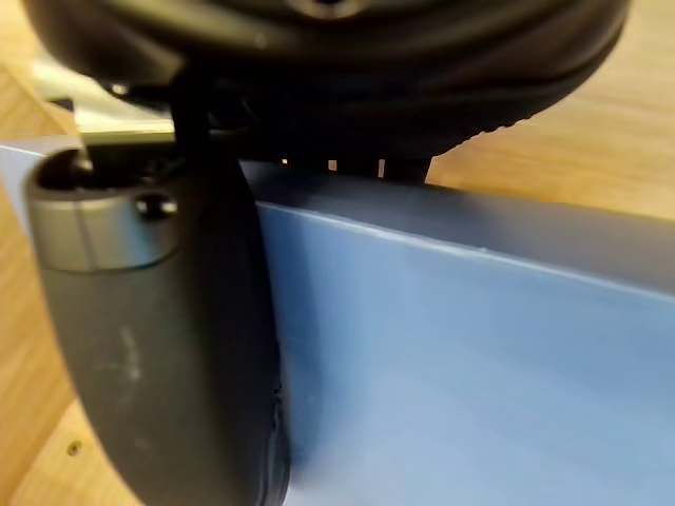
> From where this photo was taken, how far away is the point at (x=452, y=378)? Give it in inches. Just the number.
3.3
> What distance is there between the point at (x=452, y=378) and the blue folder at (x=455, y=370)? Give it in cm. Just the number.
0.3
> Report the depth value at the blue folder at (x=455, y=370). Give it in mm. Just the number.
82
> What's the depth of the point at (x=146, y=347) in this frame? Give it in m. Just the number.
0.065
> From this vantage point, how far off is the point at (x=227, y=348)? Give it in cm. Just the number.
7.1
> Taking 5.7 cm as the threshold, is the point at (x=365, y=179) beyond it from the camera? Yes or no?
Yes.
